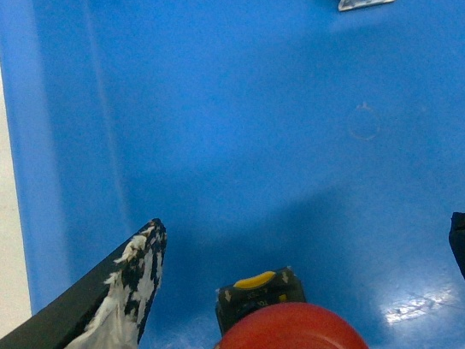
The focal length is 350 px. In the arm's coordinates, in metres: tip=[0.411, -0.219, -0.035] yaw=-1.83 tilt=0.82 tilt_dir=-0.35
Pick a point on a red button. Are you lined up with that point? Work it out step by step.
Red button: at (296, 330)
Spot straight below the gripper: (291, 240)
Offset right in the image: about -0.008 m
Offset up in the image: about -0.021 m
Image right, in the arm's axes = (cos(yaw), sin(yaw)) = (cos(-1.83), sin(-1.83)) = (-0.256, -0.967)
Image up, in the arm's axes = (-sin(yaw), cos(yaw)) = (0.967, -0.256)
Move = offset right * image right + offset up * image up = -0.008 * (-0.256, -0.967) + (-0.021) * (0.967, -0.256) = (-0.018, 0.013) m
Target = tip + move = (0.411, -0.219) + (-0.018, 0.013) = (0.393, -0.206) m
Distance to move = sqrt((-0.018)^2 + 0.013^2) = 0.022 m
Lined up (within 0.02 m)? 0.022 >= 0.02, so no
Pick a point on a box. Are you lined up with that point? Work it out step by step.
Box: at (213, 109)
Spot straight below the gripper: (291, 240)
Offset right in the image: about -0.034 m
Offset up in the image: about 0.057 m
Image right, in the arm's axes = (cos(yaw), sin(yaw)) = (cos(-1.83), sin(-1.83)) = (-0.256, -0.967)
Image up, in the arm's axes = (-sin(yaw), cos(yaw)) = (0.967, -0.256)
Move = offset right * image right + offset up * image up = -0.034 * (-0.256, -0.967) + 0.057 * (0.967, -0.256) = (0.064, 0.018) m
Target = tip + move = (0.411, -0.219) + (0.064, 0.018) = (0.475, -0.201) m
Distance to move = sqrt(0.064^2 + 0.018^2) = 0.066 m
Lined up (within 0.02 m)? 0.066 >= 0.02, so no
